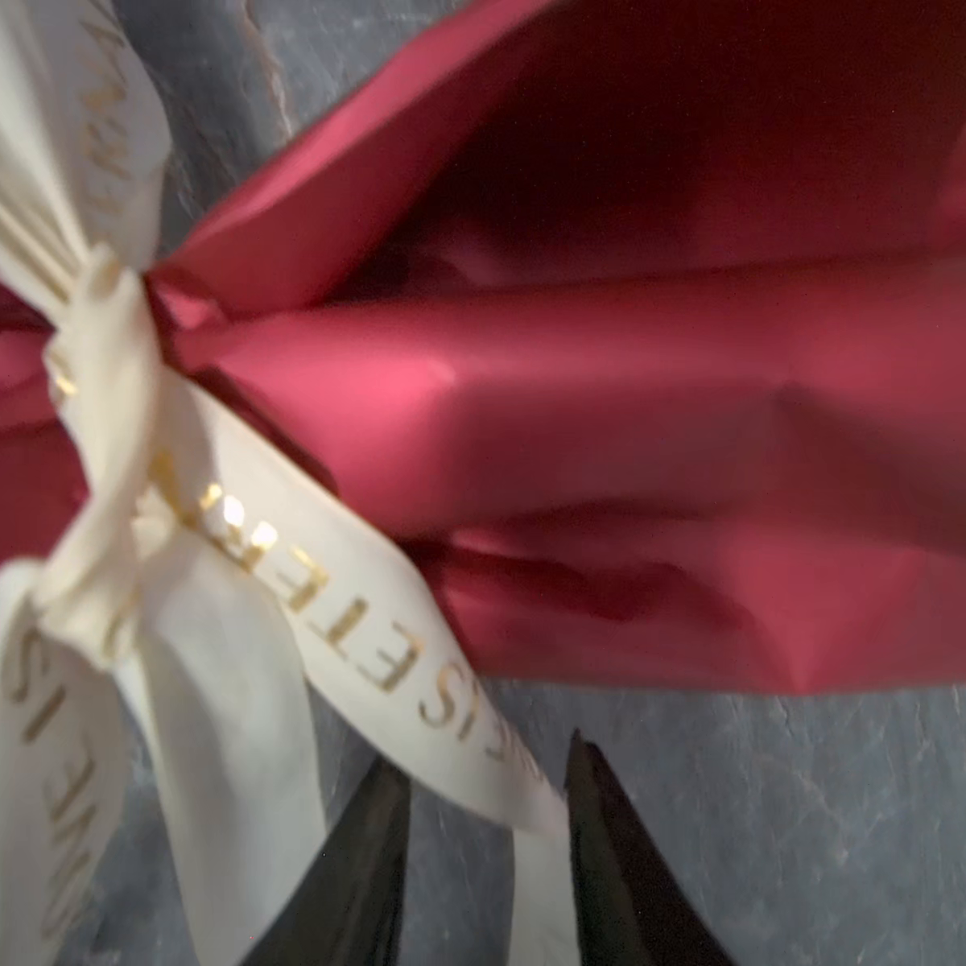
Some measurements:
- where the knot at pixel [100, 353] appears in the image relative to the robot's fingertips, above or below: above
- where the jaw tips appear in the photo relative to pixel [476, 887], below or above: above
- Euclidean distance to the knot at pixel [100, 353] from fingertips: 8.3 cm
